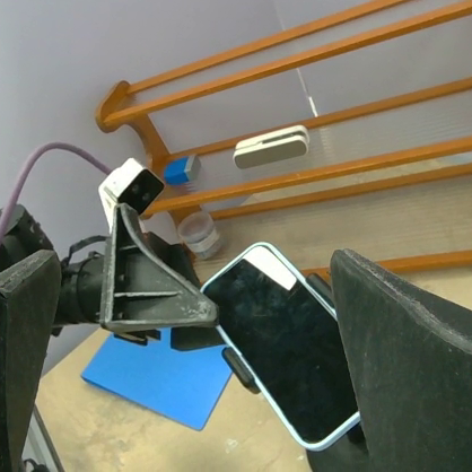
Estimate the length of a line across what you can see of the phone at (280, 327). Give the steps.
Real size: about 14.6 cm
Endpoints: (233, 261), (352, 427)
Size in the image = sqrt((352 - 233)^2 + (427 - 261)^2) = 204 px
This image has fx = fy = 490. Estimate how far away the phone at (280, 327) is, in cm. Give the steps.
Depth = focal length * real size / size in the image = 490 * 14.6 / 204 = 35.1 cm
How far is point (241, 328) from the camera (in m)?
0.367
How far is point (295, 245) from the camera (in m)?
0.752
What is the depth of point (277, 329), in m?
0.355
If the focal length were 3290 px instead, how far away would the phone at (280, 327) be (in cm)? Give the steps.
Depth = focal length * real size / size in the image = 3290 * 14.6 / 204 = 235.5 cm
